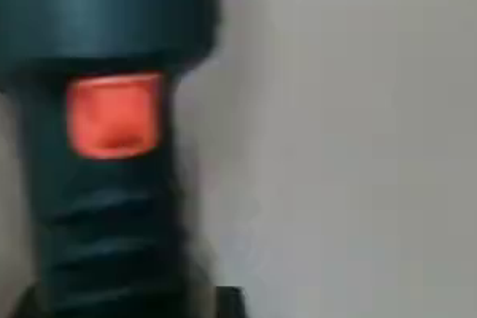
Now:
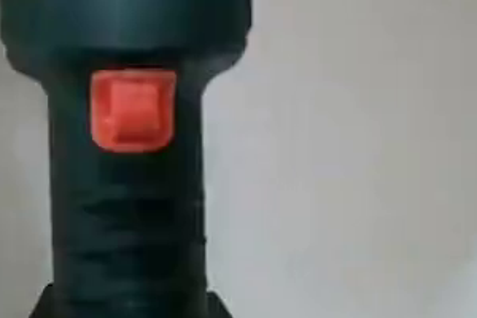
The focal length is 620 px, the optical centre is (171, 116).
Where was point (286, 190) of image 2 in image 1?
out of view
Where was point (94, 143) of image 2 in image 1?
moved
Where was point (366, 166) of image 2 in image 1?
out of view
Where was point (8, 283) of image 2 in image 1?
out of view
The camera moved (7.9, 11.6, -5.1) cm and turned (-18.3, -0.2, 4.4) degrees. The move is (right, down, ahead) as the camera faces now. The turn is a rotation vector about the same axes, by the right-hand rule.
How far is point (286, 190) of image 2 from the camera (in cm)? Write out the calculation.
Same point in image 1: out of view, so can't triangulate
Estimated depth: about 34.6 cm
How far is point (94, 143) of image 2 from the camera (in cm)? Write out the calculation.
Same point in image 1: it moved, so can't triangulate
Estimated depth: about 11.2 cm
